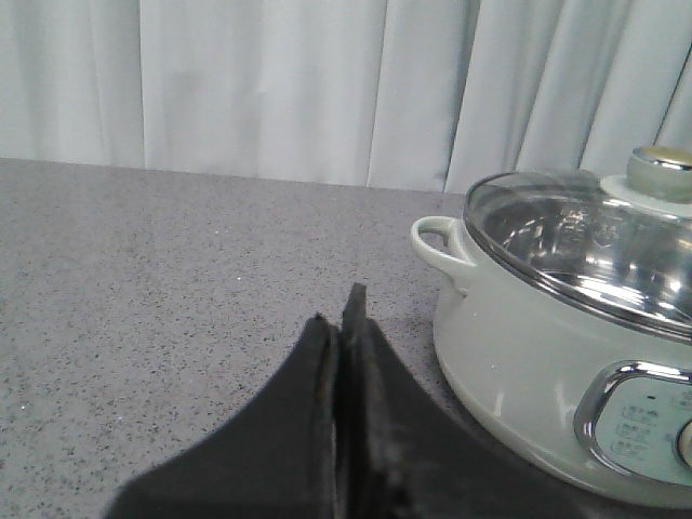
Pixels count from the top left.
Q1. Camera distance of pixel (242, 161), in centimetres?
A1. 75.9 centimetres.

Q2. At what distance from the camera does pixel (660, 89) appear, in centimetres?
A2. 71.2 centimetres.

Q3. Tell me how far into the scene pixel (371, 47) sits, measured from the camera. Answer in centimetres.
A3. 68.1 centimetres.

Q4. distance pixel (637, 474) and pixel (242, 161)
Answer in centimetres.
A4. 60.8 centimetres.

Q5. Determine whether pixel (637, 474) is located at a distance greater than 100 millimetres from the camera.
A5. Yes.

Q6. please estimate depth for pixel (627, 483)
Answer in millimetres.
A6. 297 millimetres.

